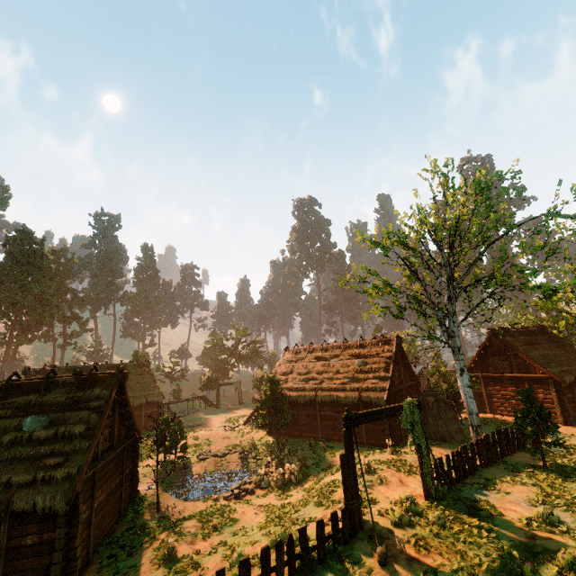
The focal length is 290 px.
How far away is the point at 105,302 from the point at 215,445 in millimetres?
53245

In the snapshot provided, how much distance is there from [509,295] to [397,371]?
7157 cm

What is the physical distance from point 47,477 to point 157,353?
237ft

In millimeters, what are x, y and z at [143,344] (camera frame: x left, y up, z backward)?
(34200, -13318, -68188)

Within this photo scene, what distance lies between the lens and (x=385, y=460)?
51.3 ft

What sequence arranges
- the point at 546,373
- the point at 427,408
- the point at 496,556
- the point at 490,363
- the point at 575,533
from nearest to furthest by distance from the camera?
the point at 496,556 → the point at 575,533 → the point at 427,408 → the point at 546,373 → the point at 490,363

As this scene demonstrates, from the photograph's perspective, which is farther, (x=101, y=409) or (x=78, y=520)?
(x=101, y=409)

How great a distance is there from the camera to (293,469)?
18562 millimetres

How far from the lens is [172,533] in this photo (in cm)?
1309

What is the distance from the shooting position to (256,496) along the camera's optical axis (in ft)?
56.6

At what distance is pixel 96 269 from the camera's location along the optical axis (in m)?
66.8

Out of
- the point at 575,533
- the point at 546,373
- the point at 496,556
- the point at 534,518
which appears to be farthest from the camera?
the point at 546,373

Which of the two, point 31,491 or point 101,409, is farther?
point 101,409

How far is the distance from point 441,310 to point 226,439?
894 inches

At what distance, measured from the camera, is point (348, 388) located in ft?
75.9

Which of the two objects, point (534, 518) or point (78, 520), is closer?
point (534, 518)

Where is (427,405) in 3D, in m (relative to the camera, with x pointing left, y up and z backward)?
(-9.69, -8.19, -20.08)

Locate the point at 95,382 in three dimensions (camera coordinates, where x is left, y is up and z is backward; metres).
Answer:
(10.26, -5.02, -15.38)

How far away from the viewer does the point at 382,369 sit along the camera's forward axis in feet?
75.4

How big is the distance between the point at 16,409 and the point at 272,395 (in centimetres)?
1599

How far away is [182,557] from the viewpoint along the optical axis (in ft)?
37.4

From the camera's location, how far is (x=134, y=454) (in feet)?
60.4

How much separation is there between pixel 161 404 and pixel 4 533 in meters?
25.5
